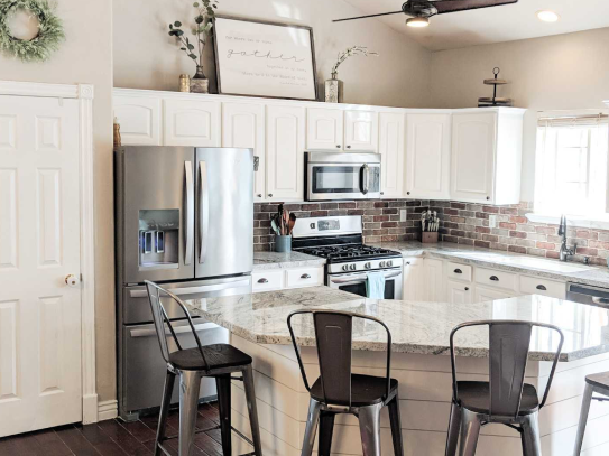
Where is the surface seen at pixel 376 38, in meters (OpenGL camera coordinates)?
(0.66, 1.75, -6.29)

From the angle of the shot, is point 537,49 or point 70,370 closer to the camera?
point 70,370

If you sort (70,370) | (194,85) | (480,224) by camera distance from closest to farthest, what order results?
1. (70,370)
2. (194,85)
3. (480,224)

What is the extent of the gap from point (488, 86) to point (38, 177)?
3.85m

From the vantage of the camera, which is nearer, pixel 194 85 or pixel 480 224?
pixel 194 85

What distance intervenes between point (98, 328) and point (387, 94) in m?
3.40

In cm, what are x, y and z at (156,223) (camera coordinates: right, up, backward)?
(-95, 3, -449)

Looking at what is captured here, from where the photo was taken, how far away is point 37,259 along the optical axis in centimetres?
426

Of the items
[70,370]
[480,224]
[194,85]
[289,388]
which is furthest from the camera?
[480,224]

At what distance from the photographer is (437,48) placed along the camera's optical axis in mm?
6500

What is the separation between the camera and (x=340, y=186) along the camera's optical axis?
5.79 metres

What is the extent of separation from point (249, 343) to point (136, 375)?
122 cm

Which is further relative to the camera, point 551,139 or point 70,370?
point 551,139

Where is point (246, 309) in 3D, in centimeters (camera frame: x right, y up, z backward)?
(-29, -41, -348)

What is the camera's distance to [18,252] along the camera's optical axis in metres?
4.21

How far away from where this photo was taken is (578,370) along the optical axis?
3175 millimetres

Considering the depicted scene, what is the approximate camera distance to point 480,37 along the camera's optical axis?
5.94 meters

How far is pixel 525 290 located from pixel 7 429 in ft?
11.7

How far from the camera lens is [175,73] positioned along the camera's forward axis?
17.4 ft

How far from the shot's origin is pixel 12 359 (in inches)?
167

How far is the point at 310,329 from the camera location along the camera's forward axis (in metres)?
3.08

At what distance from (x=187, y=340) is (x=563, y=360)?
264 centimetres

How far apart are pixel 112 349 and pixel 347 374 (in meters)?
2.32
